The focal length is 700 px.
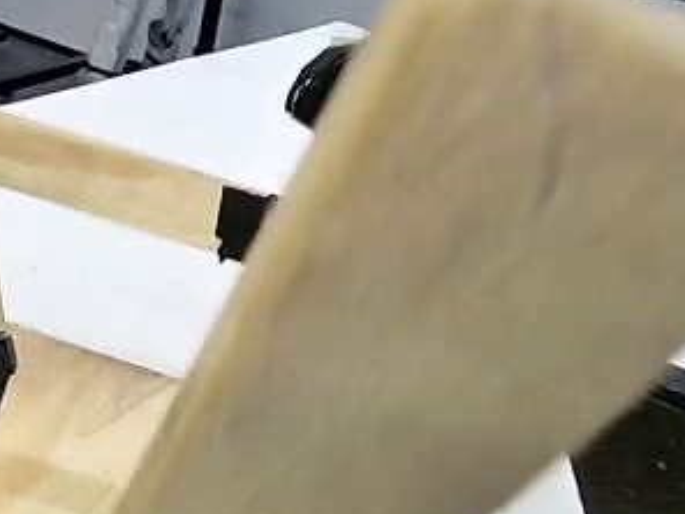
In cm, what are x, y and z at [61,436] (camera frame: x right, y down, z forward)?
(-12.2, 7.8, 29.2)

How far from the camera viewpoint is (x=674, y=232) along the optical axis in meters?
0.066

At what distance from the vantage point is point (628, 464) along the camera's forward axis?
0.234 ft

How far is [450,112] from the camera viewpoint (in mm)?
62

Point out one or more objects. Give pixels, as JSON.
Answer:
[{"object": "thin wooden crossbar", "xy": [91, 167]}]

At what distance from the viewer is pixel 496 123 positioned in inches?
2.46

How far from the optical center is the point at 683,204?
6.5 centimetres

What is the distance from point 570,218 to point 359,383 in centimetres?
2.6

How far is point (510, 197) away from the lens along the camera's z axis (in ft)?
0.213

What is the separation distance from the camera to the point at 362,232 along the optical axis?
0.217 ft

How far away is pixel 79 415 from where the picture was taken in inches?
12.08

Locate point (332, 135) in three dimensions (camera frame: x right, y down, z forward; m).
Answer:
(-0.001, -0.011, 0.065)

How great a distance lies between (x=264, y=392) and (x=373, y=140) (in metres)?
0.029

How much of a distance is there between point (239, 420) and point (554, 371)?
0.110 ft
